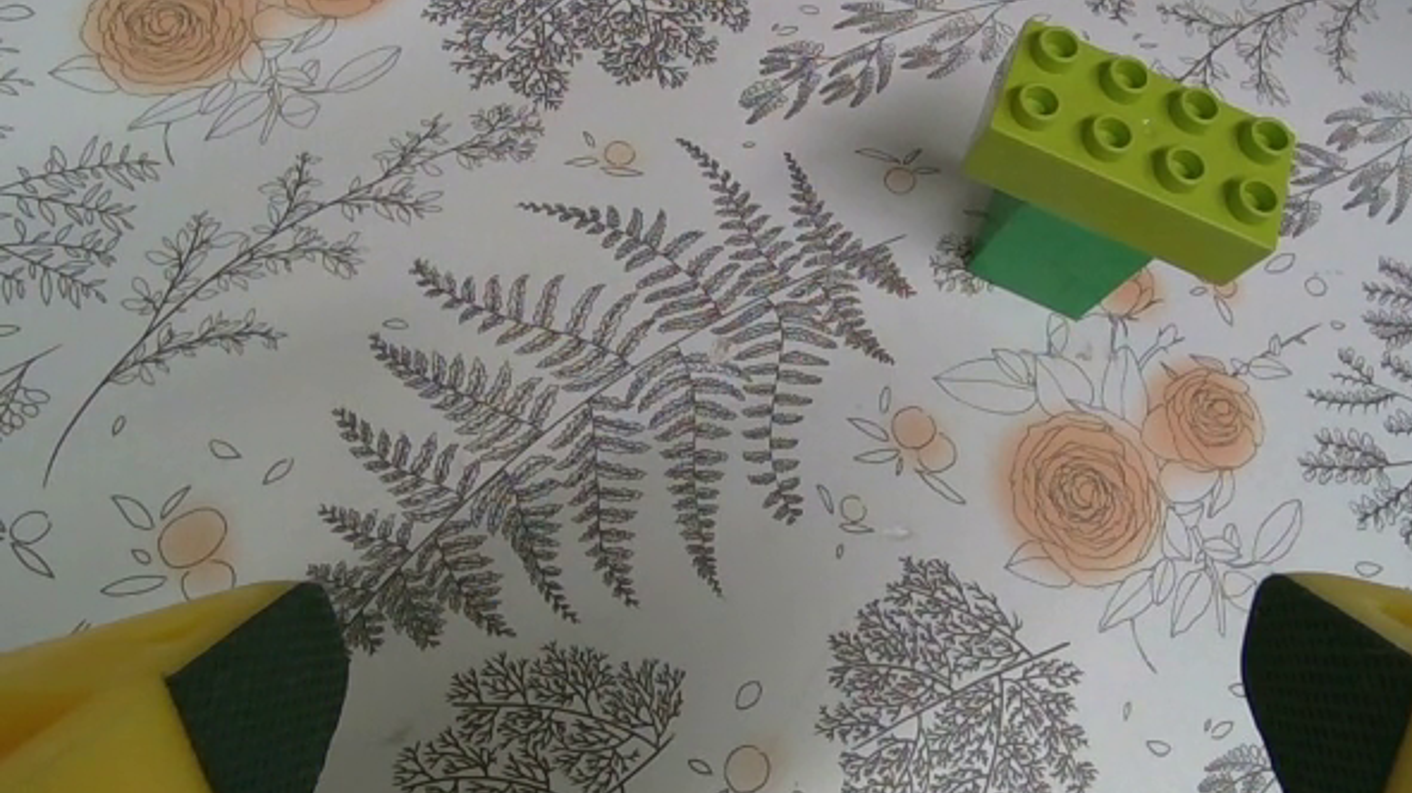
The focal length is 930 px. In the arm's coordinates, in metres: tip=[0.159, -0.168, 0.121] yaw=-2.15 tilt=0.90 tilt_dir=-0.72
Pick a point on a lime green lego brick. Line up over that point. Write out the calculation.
Lime green lego brick: at (1128, 154)
Where the gripper would land: (696, 668)
Error right in the image ≈ 0.080 m
Error up in the image ≈ 0.094 m
Image right, in the arm's axes = (cos(yaw), sin(yaw)) = (cos(-2.15), sin(-2.15)) = (-0.547, -0.837)
Image up, in the arm's axes = (-sin(yaw), cos(yaw)) = (0.837, -0.547)
Move = error right * image right + error up * image up = 0.080 * (-0.547, -0.837) + 0.094 * (0.837, -0.547) = (0.035, -0.118) m
New position = tip + move = (0.159, -0.168) + (0.035, -0.118) = (0.194, -0.286) m
Distance to move = sqrt(0.035^2 + (-0.118)^2) = 0.123 m
Lined up to begin with (within 0.02 m)? 0.123 >= 0.02, so no
